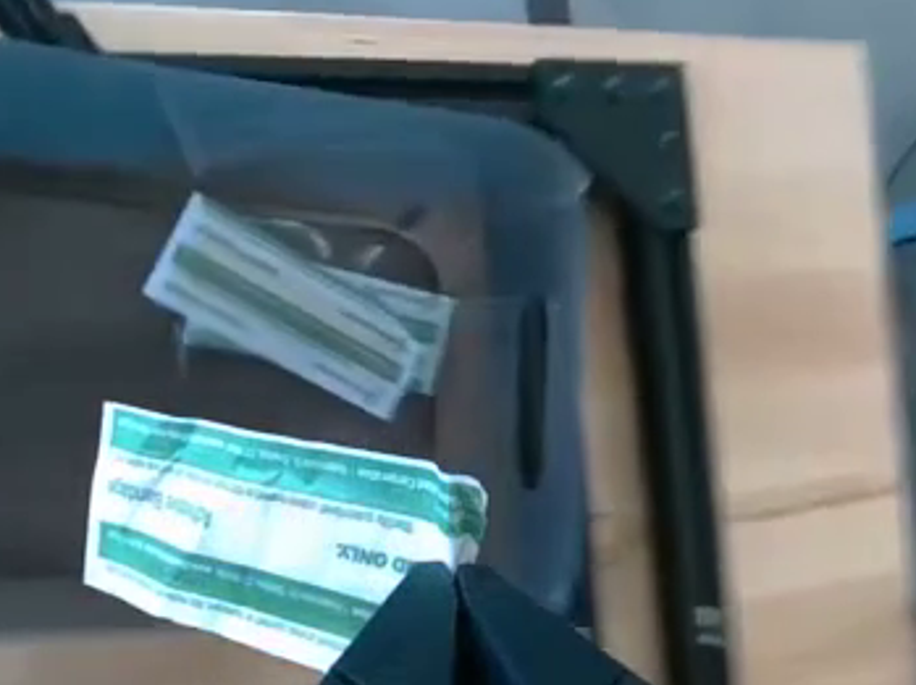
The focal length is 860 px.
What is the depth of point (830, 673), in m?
0.347
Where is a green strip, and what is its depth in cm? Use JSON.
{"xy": [303, 604], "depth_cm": 12.6}
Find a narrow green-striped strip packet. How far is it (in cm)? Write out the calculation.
Position in the image: (263, 531)
Opposite edges: (260, 650), (299, 441)
Size in the image = sqrt((299 - 260)^2 + (650 - 441)^2) = 213 px
Physical size ≈ 3.2 cm
Distance = focal length * physical size / size in the image = 860 * 3.2 / 213 = 12.9 cm
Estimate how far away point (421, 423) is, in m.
0.298
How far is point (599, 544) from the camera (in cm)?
30.8
